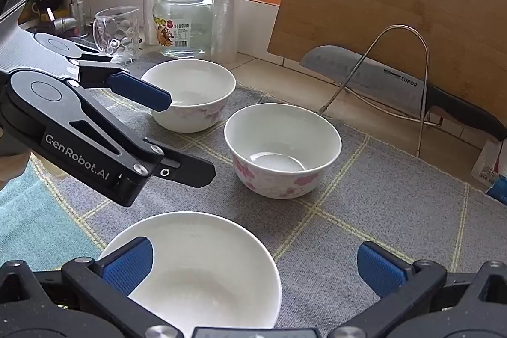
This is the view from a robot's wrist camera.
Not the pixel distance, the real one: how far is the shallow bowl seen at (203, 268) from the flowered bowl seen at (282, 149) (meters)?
About 0.165 m, straight-line.
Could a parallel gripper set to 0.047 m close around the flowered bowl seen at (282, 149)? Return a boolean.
False
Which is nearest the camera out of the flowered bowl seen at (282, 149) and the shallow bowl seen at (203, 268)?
The shallow bowl, by the look of it.
